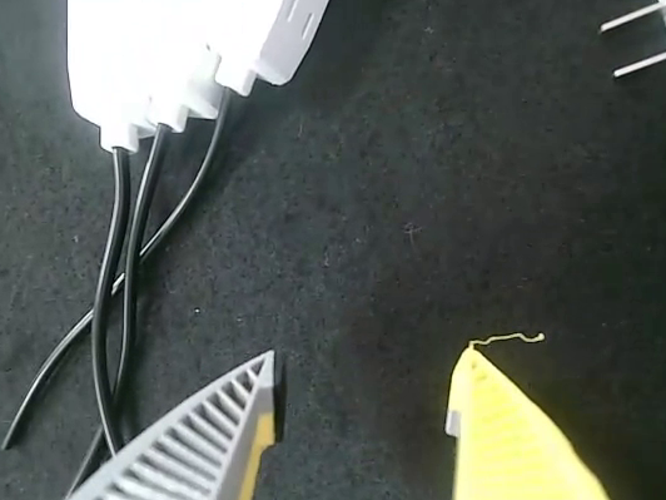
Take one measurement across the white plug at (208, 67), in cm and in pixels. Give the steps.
Real span ≈ 6.8 cm
Edges: (68, 67), (297, 67)
Apparent span = 297 − 68 = 229 px
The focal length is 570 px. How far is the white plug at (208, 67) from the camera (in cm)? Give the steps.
Depth = focal length × real span / apparent span = 570 × 6.8 / 229 = 16.9 cm
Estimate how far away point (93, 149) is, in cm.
19.7
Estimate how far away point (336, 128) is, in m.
0.171
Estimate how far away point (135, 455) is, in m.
0.095
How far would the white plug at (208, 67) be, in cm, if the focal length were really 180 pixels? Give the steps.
Depth = focal length × real span / apparent span = 180 × 6.8 / 229 = 5.3 cm
